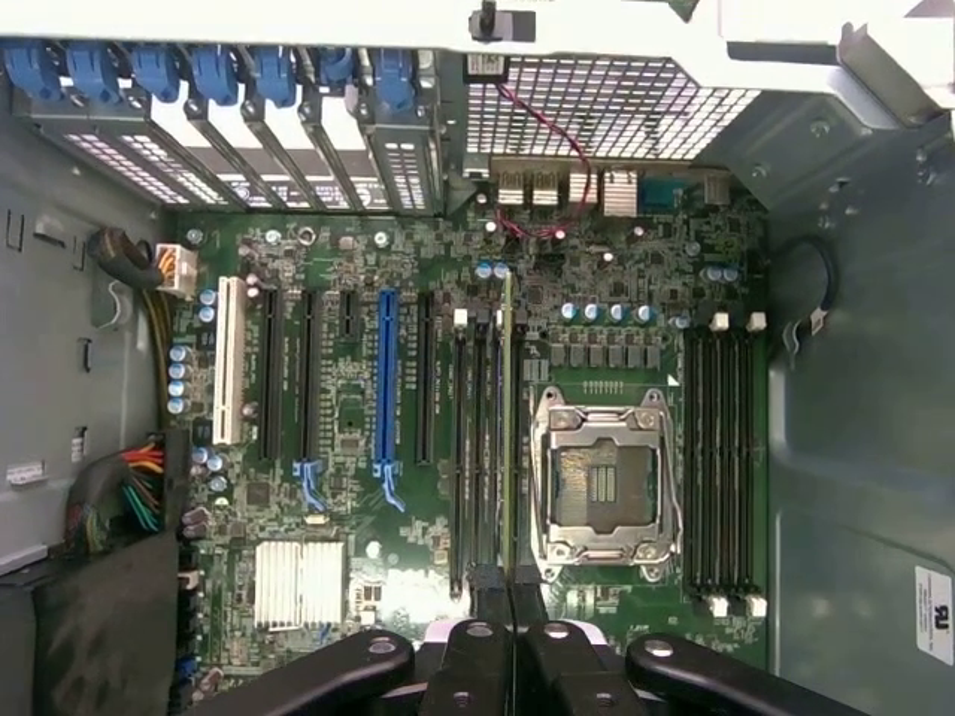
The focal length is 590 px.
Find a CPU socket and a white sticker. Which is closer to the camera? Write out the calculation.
CPU socket: at (605, 507), depth ~ 31.1 cm
White sticker: at (930, 603), depth ~ 20.9 cm
Compare the depths: 20.9 < 31.1
Answer: white sticker
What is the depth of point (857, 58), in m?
0.186
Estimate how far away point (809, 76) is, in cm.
18.9
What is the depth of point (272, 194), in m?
0.291
